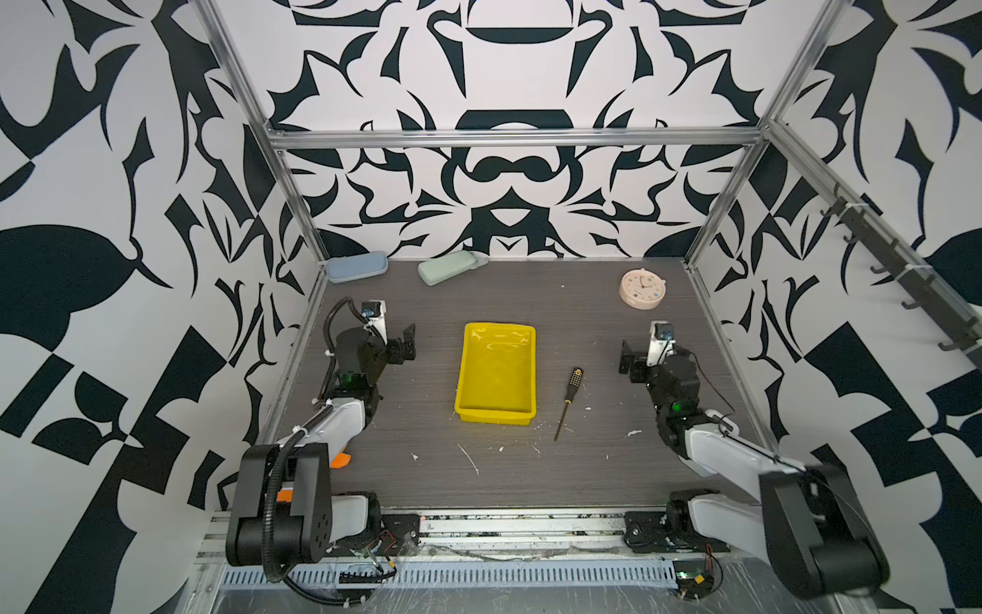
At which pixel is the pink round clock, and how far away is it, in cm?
(643, 288), 112.9 cm
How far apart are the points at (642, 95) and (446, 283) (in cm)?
70.0
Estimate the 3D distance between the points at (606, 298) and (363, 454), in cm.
76.8
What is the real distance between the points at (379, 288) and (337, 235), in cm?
21.2
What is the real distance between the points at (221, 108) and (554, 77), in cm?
71.3
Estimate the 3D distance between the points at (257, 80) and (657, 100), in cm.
91.3
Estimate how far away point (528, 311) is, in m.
1.116
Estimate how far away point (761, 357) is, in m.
0.965
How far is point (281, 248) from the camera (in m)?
1.052
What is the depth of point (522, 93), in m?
0.889
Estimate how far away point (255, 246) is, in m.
0.934
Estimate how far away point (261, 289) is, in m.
0.954
